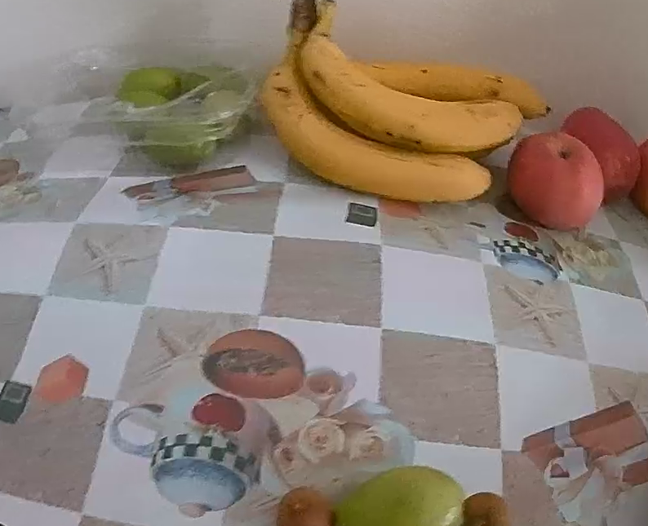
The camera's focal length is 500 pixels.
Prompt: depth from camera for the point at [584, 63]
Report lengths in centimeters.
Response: About 39.5 cm.

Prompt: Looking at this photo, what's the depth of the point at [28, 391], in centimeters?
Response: Around 22.9 cm.

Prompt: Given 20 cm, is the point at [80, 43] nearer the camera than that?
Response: no

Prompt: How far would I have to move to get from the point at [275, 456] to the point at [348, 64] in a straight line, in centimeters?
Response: About 25.9 cm.

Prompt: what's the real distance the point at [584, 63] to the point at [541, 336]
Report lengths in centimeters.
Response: About 28.2 cm, straight-line.

